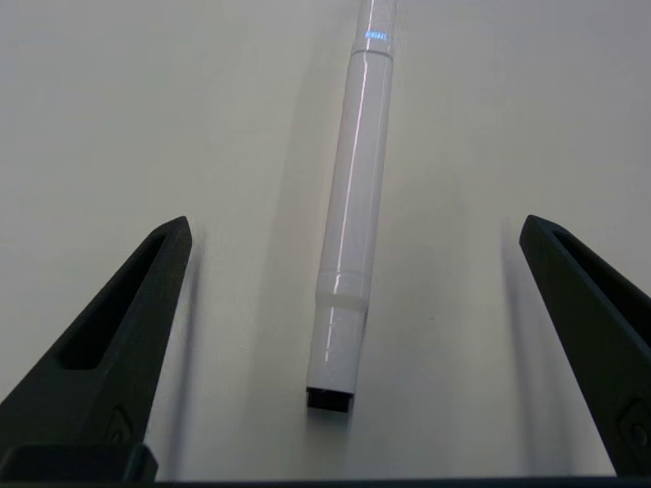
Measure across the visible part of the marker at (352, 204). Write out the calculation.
True size ≈ 1.6 cm
Opposite edges: (329, 202), (379, 207)
Size in pixels = √((379 − 329)² + (207 − 202)²) = 50 px
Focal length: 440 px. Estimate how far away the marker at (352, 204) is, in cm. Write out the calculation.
Depth = focal length × true size ÷ size in pixels = 440 × 1.6 ÷ 50 = 14.1 cm
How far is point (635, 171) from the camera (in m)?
0.159
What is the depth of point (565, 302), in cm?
9.9
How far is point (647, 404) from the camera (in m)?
0.073
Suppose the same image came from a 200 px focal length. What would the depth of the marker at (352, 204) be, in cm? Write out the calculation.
Depth = focal length × true size ÷ size in pixels = 200 × 1.6 ÷ 50 = 6.4 cm
